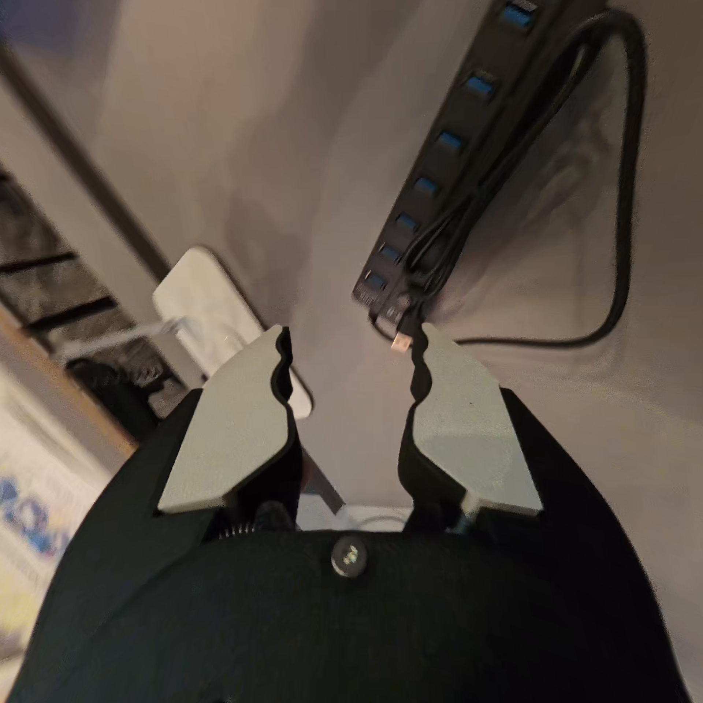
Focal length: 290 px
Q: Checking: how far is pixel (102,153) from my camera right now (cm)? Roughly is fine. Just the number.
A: 30
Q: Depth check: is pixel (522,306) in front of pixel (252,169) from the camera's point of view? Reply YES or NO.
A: YES
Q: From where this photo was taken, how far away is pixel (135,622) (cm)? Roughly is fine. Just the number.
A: 4
